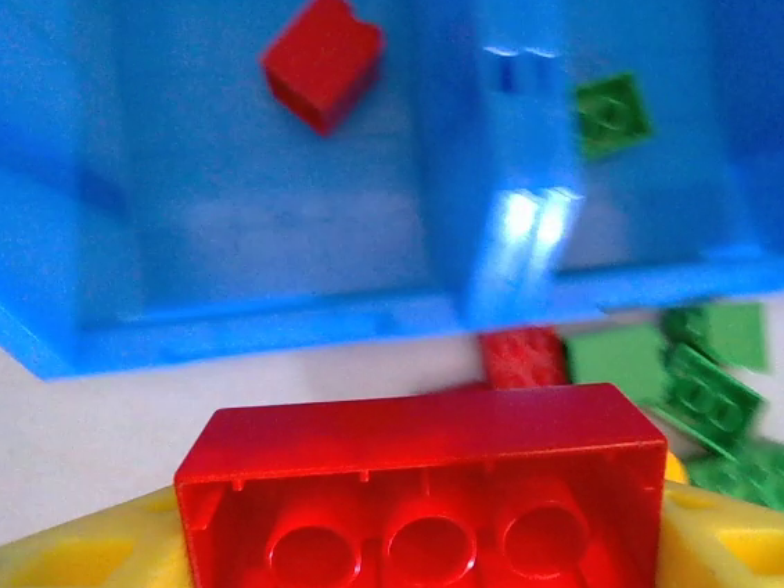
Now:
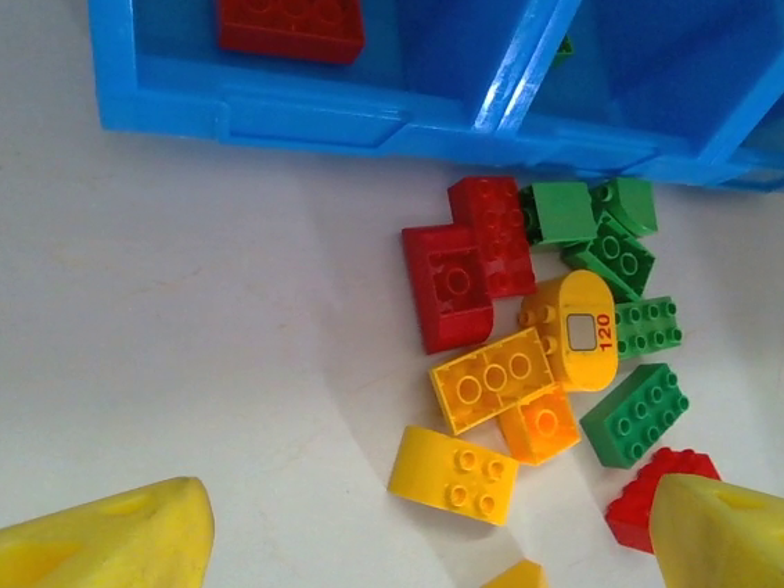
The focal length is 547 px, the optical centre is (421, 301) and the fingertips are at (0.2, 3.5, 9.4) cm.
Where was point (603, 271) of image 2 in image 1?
[681, 430]
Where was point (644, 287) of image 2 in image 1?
[745, 443]
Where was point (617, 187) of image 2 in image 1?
[708, 320]
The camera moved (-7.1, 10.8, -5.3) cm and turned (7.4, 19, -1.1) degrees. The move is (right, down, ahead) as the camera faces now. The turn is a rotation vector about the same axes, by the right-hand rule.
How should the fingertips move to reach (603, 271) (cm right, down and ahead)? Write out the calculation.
Same point in image 1: (681, 430)
Lens distortion: small
Corrected for the turn = (681, 430) rotated by (-7.4, -19, 1.1) degrees = (485, 495)
Shift in y = 495 - 271 = 224 px
Pixels from centre = 495 - 301 = 194 px
Depth = (focal length * move down - pixels from centre * move ahead) / shift = (547 * 10.8 - 194 * (-5.3)) / 224 = (5907.6 - (-1028.2)) / 224 = 6935.8 / 224 = 31.0 cm
Right of the camera = (x - centre x) * depth / focal length = (603 - 421) * 31.0 / 547 = 10.3 cm
Down from the camera = (y - centre y) * depth / focal length = (271 - 301) * 31.0 / 547 = -1.7 cm
From the fingertips = (right, down, depth) - fingertips = (10.3, -1.7, 31.0) - (0.2, 3.5, 9.4) = (10.1, -5.2, 21.6) cm
Would closing now pinch that exact spot? no
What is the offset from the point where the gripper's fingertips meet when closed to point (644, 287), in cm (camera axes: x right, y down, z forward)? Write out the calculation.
Same point in image 1: (745, 443)
Lens distortion: small
Corrected for the turn = (745, 443) rotated by (-7.4, -19, 1.1) degrees = (538, 503)
Shift in y = 503 - 287 = 216 px
Pixels from centre = 503 - 301 = 202 px
Depth = (focal length * move down - pixels from centre * move ahead) / shift = (547 * 10.8 - 202 * (-5.3)) / 216 = (5907.6 - (-1070.6)) / 216 = 6978.2 / 216 = 32.3 cm
Right of the camera = (x - centre x) * depth / focal length = (644 - 421) * 32.3 / 547 = 13.2 cm
Down from the camera = (y - centre y) * depth / focal length = (287 - 301) * 32.3 / 547 = -0.8 cm
From the fingertips = (right, down, depth) - fingertips = (13.2, -0.8, 32.3) - (0.2, 3.5, 9.4) = (13.0, -4.3, 22.9) cm
Would closing now pinch that exact spot? no
